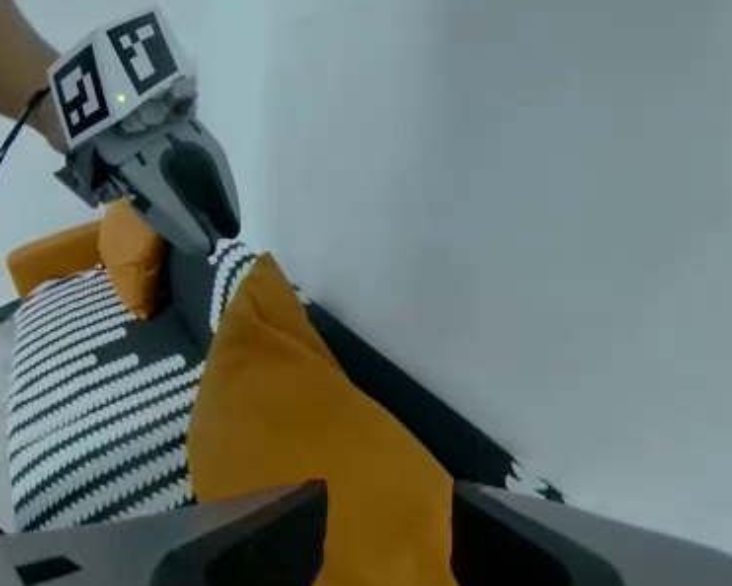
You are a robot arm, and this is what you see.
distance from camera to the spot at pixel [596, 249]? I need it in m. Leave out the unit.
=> 0.183
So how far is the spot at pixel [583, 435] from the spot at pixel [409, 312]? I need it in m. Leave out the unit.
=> 0.227
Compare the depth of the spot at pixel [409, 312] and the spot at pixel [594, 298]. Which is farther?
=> spot at pixel [409, 312]
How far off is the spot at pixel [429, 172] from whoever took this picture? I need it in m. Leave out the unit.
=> 0.269
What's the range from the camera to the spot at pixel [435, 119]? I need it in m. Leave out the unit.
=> 0.246
